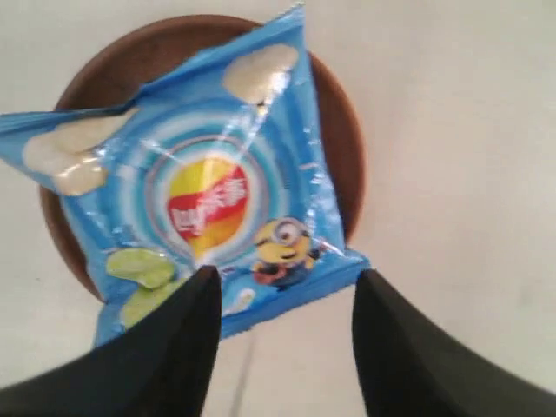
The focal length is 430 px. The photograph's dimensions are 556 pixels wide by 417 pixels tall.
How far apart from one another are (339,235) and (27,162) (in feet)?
0.41

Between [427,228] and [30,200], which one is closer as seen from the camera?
[30,200]

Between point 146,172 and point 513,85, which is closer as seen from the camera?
point 146,172

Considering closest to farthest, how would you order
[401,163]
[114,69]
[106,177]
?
[106,177] → [114,69] → [401,163]

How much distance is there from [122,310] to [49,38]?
0.12 meters

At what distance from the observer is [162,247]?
168 millimetres

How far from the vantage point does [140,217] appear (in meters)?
0.16

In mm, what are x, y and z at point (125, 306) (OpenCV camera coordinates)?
(-60, 46, 172)

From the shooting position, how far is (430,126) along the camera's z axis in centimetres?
23.2

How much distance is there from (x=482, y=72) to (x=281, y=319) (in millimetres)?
172

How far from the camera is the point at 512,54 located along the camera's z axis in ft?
0.76

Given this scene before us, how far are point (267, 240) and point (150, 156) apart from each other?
0.06 metres

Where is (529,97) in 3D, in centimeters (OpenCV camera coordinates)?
(14.0, -5.2, 23.9)

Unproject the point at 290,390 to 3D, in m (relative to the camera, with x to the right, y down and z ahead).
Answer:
(0.008, 0.114, 0.247)

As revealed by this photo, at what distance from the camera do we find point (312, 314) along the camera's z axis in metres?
0.24

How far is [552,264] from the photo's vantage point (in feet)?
0.86

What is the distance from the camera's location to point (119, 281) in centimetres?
17.1

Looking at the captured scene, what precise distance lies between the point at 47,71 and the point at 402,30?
172 millimetres

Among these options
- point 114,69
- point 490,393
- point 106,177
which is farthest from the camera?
point 114,69

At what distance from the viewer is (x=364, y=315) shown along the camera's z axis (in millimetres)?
98

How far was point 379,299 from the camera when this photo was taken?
0.10 meters

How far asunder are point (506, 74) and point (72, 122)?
21.6cm

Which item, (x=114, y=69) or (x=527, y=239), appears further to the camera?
(x=527, y=239)
